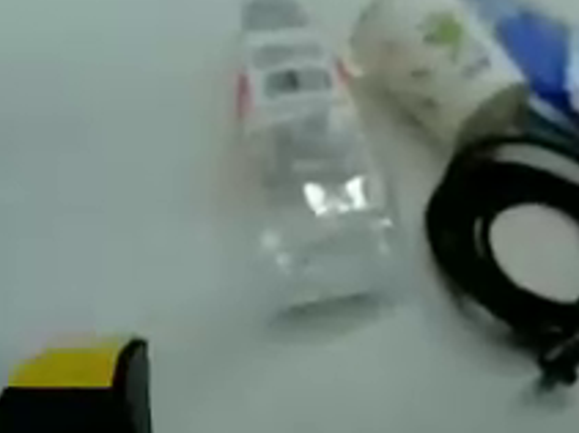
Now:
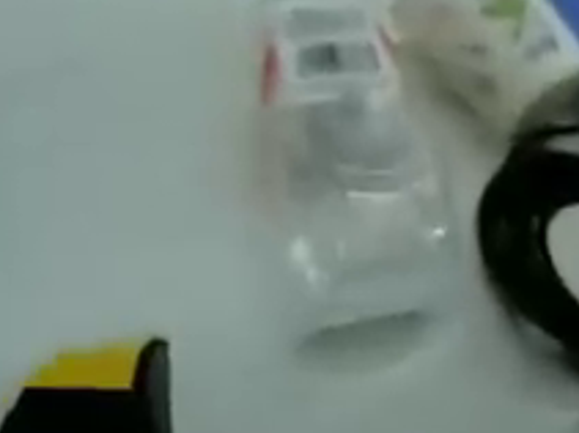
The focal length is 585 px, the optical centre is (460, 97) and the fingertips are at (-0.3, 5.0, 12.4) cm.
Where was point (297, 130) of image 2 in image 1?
[267, 146]
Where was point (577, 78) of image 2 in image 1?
[512, 93]
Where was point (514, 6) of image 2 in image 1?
[452, 34]
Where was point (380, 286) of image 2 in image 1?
[340, 271]
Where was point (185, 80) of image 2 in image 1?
[173, 111]
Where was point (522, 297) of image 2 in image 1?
[467, 283]
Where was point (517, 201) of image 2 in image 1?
[461, 205]
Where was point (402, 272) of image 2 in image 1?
[359, 261]
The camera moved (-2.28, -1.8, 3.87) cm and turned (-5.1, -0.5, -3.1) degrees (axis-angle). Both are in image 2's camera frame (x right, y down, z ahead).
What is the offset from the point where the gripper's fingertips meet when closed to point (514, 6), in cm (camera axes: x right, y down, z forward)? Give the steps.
Match in image 1: (452, 34)
Lens distortion: small
With the camera's turn undone = (452, 34) rotated by (5.1, 0.5, 3.1) degrees = (462, -20)
Disparity in x = 462 - 514 = -52 px
Pixels from centre = 462 - 460 = 2 px
Depth = (focal length × move right - pixels from centre × move ahead) / disparity = (585 × (-2.28) - 2 × 3.87) / (-52) = (-1333.8 - 7.74) / (-52) = -1341.54 / (-52) = 25.8 cm
Right of the camera = (x - centre x) × depth / focal length = (514 - 460) × 25.8 / 585 = 2.4 cm
Down from the camera = (y - centre y) × depth / focal length = (6 - 97) × 25.8 / 585 = -4.0 cm
From the fingertips = (right, down, depth) - fingertips = (2.4, -4.0, 25.8) - (-0.3, 5.0, 12.4) = (2.7, -9.0, 13.4) cm
Between the fingers? no
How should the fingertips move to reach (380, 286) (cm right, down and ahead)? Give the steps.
Match in image 1: (340, 271)
Lens distortion: small
With the camera's turn undone = (340, 271) rotated by (5.1, 0.5, 3.1) degrees = (340, 209)
Disparity in y = 209 - 286 = -77 px
Pixels from centre = 209 - 97 = 112 px
Depth = (focal length × move down - pixels from centre × move ahead) / disparity = (585 × (-1.8) - 112 × 3.87) / (-77) = (-1053 - 433.44) / (-77) = -1486.44 / (-77) = 19.3 cm
Right of the camera ≈ -2.8 cm
Down from the camera ≈ 6.5 cm
From the fingertips = (right, down, depth) - fingertips = (-2.8, 6.5, 19.3) - (-0.3, 5.0, 12.4) = (-2.5, 1.5, 6.9) cm
Between the fingers? no
